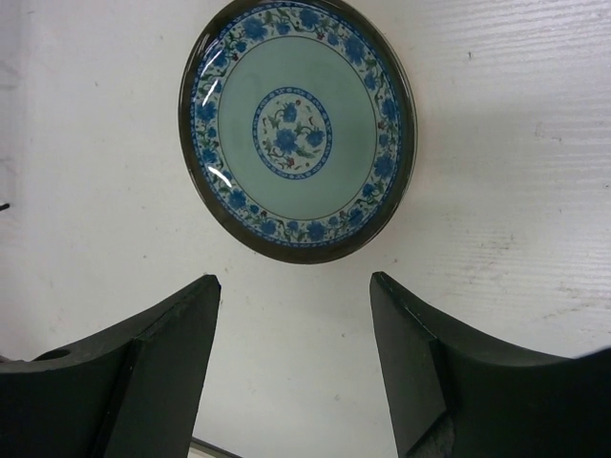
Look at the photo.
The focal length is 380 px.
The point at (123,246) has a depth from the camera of 345 mm.
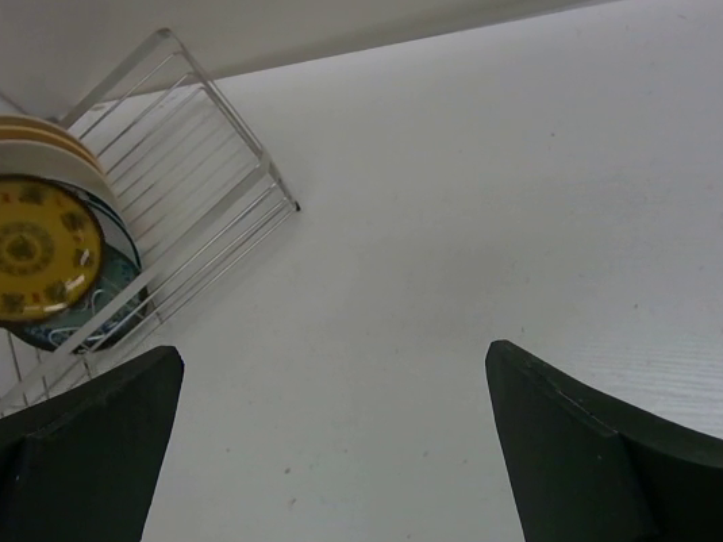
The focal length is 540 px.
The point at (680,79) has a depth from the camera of 479 mm.
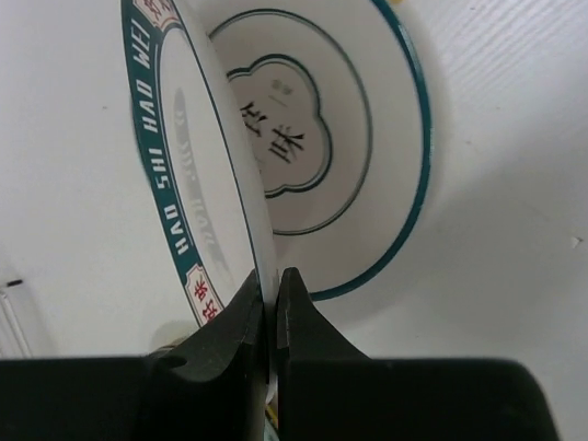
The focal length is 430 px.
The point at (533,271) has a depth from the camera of 182 mm.
